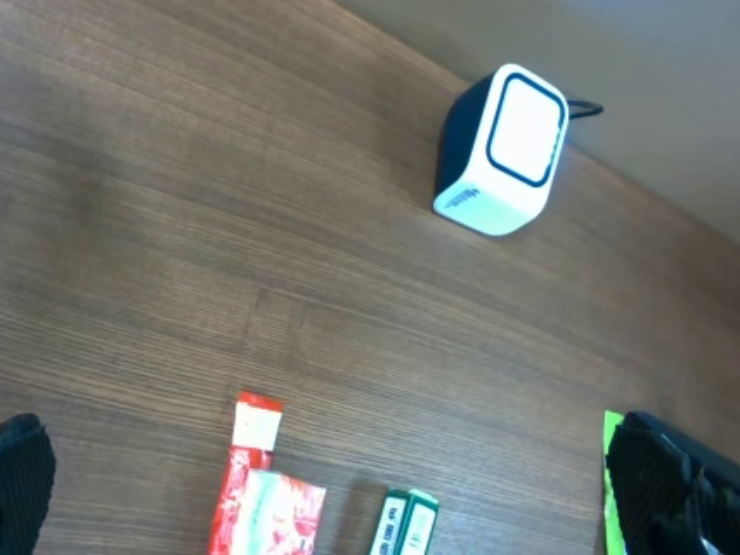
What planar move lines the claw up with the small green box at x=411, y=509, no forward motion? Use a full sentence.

Depth aside, aligning with the small green box at x=411, y=509 needs a move of 51 millimetres right and 247 millimetres down.

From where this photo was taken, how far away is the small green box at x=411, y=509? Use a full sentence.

Along the camera's viewing axis, the small green box at x=411, y=509 is 369 millimetres out.

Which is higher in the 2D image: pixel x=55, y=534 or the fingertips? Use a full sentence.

In the 2D image, the fingertips appear higher than pixel x=55, y=534.

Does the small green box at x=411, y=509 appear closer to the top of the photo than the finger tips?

No.

